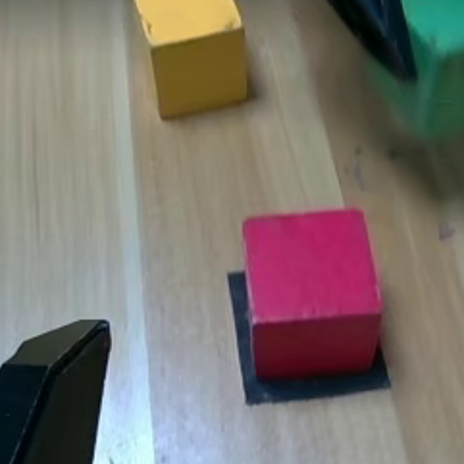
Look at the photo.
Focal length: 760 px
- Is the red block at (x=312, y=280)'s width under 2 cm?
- no
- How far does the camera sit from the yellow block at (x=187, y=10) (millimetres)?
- approx. 305 mm
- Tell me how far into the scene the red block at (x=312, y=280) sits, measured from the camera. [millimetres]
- approx. 238 mm
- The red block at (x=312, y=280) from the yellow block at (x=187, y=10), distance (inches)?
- approx. 5 in
